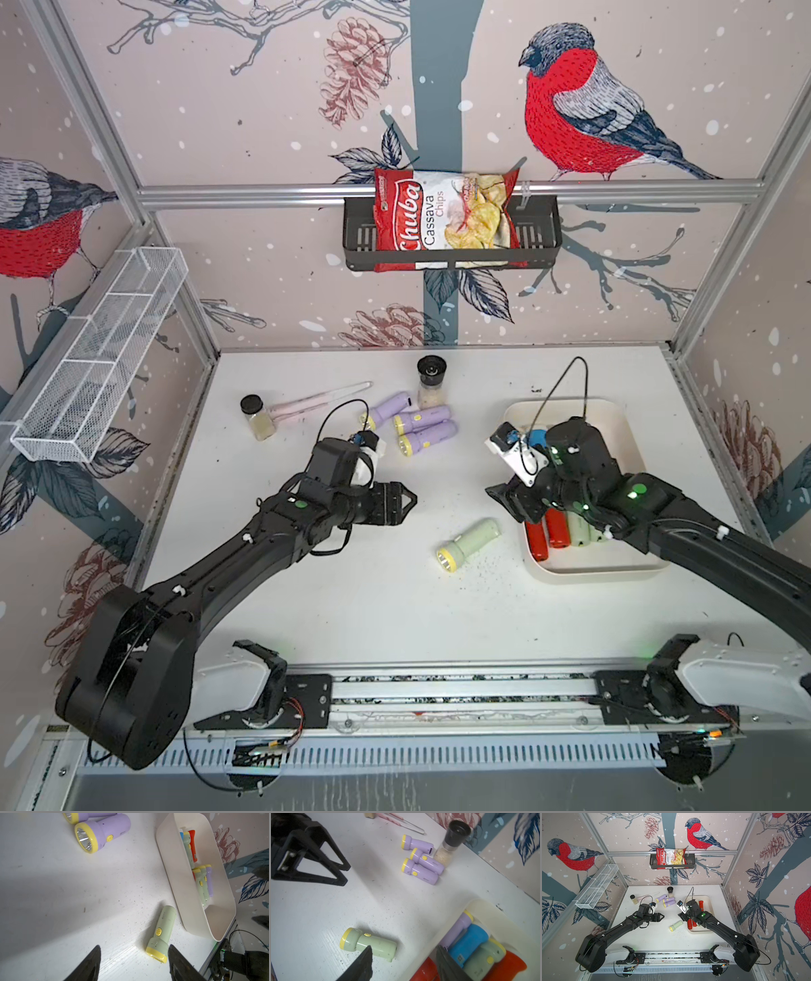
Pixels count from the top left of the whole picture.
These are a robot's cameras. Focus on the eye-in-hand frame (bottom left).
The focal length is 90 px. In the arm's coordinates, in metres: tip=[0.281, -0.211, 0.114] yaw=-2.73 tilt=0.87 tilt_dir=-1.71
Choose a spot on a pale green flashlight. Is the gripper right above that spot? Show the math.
Pale green flashlight: pixel (162, 932)
Where the gripper would land: (105, 934)
Gap right in the image ≈ 0.118 m
Gap up in the image ≈ 0.000 m
Image right, in the arm's axes = (cos(yaw), sin(yaw)) = (cos(-2.73), sin(-2.73)) = (-0.916, -0.400)
Image up, in the arm's axes = (-sin(yaw), cos(yaw)) = (0.400, -0.916)
Move = gap right · image right + gap up · image up = 0.118 · (-0.916, -0.400) + 0.000 · (0.400, -0.916) = (-0.108, -0.047) m
Goal = tip + move = (0.281, -0.211) + (-0.108, -0.047) = (0.173, -0.258) m
Length of the move = √((-0.108)² + (-0.047)²) = 0.118 m
Lined up (within 0.02 m)? 0.118 ≥ 0.02, so no
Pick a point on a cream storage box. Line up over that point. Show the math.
Cream storage box: pixel (171, 863)
Where the gripper would land: (105, 934)
Gap right in the image ≈ 0.165 m
Gap up in the image ≈ 0.171 m
Image right, in the arm's axes = (cos(yaw), sin(yaw)) = (cos(-2.73), sin(-2.73)) = (-0.916, -0.400)
Image up, in the arm's axes = (-sin(yaw), cos(yaw)) = (0.400, -0.916)
Move = gap right · image right + gap up · image up = 0.165 · (-0.916, -0.400) + 0.171 · (0.400, -0.916) = (-0.083, -0.223) m
Goal = tip + move = (0.281, -0.211) + (-0.083, -0.223) = (0.198, -0.434) m
Length of the move = √((-0.083)² + (-0.223)²) = 0.238 m
Lined up before moving (within 0.02 m)? 0.238 ≥ 0.02, so no
